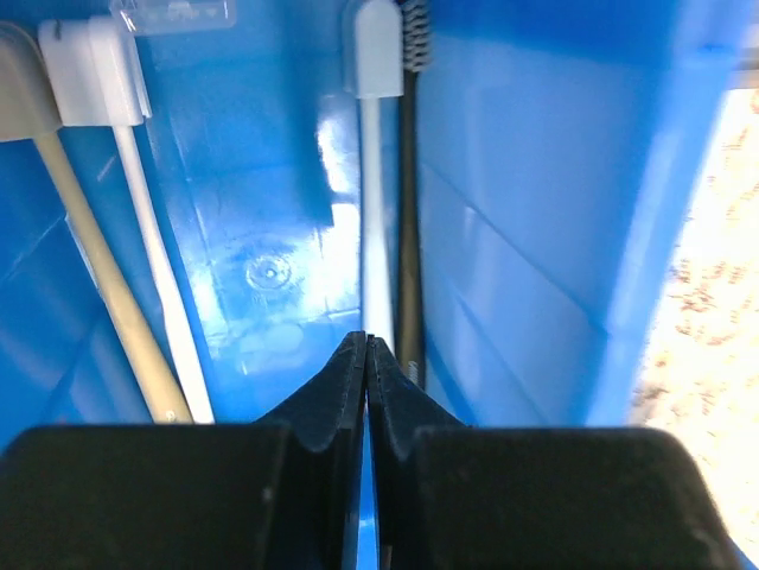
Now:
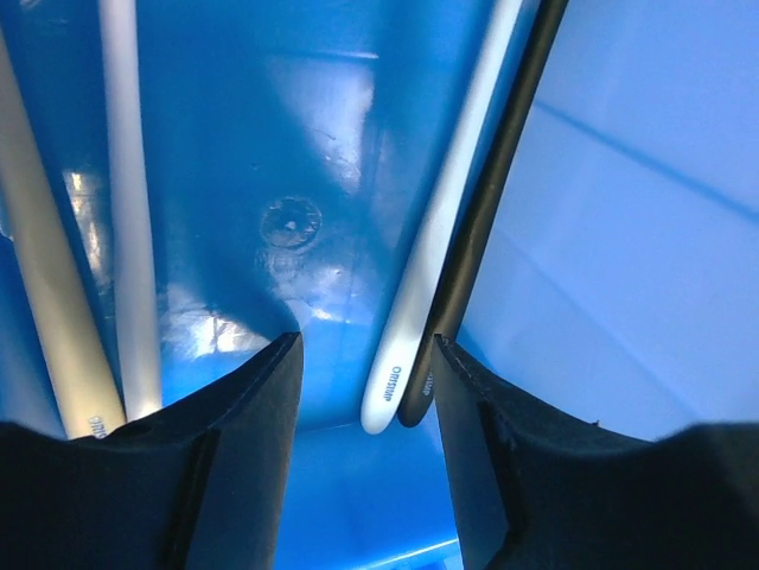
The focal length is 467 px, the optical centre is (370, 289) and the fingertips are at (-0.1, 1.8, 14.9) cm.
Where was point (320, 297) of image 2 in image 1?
[308, 318]
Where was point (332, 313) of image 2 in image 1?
[321, 330]
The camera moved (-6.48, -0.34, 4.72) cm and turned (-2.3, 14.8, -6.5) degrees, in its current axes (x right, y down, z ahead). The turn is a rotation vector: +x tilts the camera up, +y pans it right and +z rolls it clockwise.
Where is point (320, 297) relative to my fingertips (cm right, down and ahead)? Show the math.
Same point in image 1: (308, 318)
Lens distortion: small
Corrected for the turn = (308, 318) rotated by (2.3, -14.8, 6.5) degrees = (176, 286)
Parallax in x = 176 - 320 = -144 px
Pixels from centre = 176 - 370 = -194 px
Depth = (focal length * move right - pixels from centre * move ahead) / parallax = (467 * (-6.48) - (-194) * 4.72) / (-144) = (-3026.16 - (-915.68)) / (-144) = -2110.48 / (-144) = 14.7 cm
Right of the camera = (x - centre x) * depth / focal length = (320 - 370) * 14.7 / 467 = -1.6 cm
Down from the camera = (y - centre y) * depth / focal length = (297 - 289) * 14.7 / 467 = 0.3 cm
From the fingertips = (right, down, depth) - fingertips = (-1.6, 0.3, 14.7) - (-0.1, 1.8, 14.9) = (-1.5, -1.5, -0.2) cm
Between the fingers? maybe
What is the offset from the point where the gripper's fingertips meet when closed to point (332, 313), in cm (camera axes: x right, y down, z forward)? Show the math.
Same point in image 1: (321, 330)
Lens distortion: small
Corrected for the turn = (321, 330) rotated by (2.3, -14.8, 6.5) degrees = (190, 300)
Parallax in x = 190 - 332 = -142 px
Pixels from centre = 190 - 370 = -180 px
Depth = (focal length * move right - pixels from centre * move ahead) / parallax = (467 * (-6.48) - (-180) * 4.72) / (-142) = (-3026.16 - (-849.6)) / (-142) = -2176.56 / (-142) = 15.3 cm
Right of the camera = (x - centre x) * depth / focal length = (332 - 370) * 15.3 / 467 = -1.2 cm
Down from the camera = (y - centre y) * depth / focal length = (313 - 289) * 15.3 / 467 = 0.8 cm
From the fingertips = (right, down, depth) - fingertips = (-1.2, 0.8, 15.3) - (-0.1, 1.8, 14.9) = (-1.1, -1.0, 0.4) cm
Between the fingers? maybe
